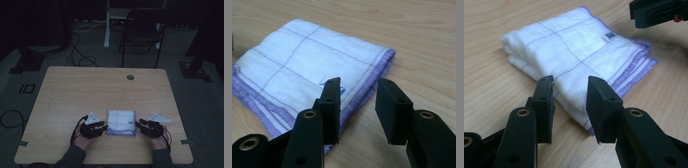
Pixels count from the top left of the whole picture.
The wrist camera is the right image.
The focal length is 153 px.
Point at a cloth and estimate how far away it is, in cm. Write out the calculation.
Location: (576, 45)
Edges: (544, 20), (625, 93)
Size in the image = sqrt((625 - 544)**2 + (93 - 20)**2) = 109 px
Physical size ~ 12.4 cm
Depth = focal length * physical size / size in the image = 153 * 12.4 / 109 = 17.4 cm
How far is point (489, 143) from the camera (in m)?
0.064
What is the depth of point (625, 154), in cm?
6.5
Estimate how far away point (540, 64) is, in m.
0.144
